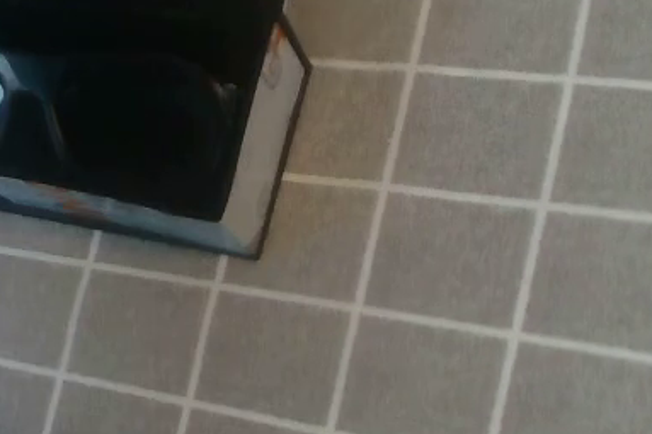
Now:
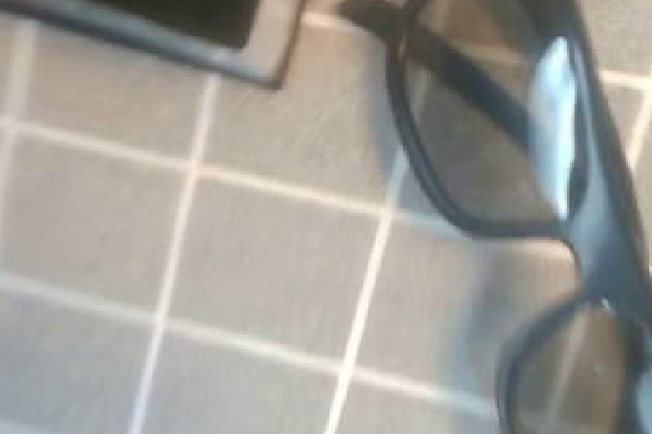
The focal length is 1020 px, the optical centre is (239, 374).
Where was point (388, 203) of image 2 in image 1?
[355, 301]
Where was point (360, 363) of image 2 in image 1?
[339, 429]
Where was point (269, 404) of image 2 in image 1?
out of view
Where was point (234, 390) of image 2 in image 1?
out of view
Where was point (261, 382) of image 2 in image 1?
out of view
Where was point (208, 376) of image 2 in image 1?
out of view
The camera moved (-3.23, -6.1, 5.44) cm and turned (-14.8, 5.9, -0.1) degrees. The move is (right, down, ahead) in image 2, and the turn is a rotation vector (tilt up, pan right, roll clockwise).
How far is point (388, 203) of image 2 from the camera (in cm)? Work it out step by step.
Same point in image 1: (355, 301)
Lens distortion: small
With the camera's turn undone = (355, 301) rotated by (14.8, -5.9, 0.1) degrees = (253, 26)
Parallax in y = 26 − 203 = -177 px
Pixels from centre = 26 − 374 = -348 px
Depth = (focal length × move down − pixels from centre × move ahead) / parallax = (1020 × (-6.1) − (-348) × 5.44) / (-177) = (-6222 − (-1893.12)) / (-177) = -4328.88 / (-177) = 24.5 cm
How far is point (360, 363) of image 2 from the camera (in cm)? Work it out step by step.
Same point in image 1: (339, 429)
Lens distortion: small
With the camera's turn undone = (339, 429) rotated by (14.8, -5.9, 0.1) degrees = (234, 163)
Parallax in y = 163 − 363 = -200 px
Pixels from centre = 163 − 374 = -211 px
Depth = (focal length × move down − pixels from centre × move ahead) / parallax = (1020 × (-6.1) − (-211) × 5.44) / (-200) = (-6222 − (-1147.84)) / (-200) = -5074.16 / (-200) = 25.4 cm
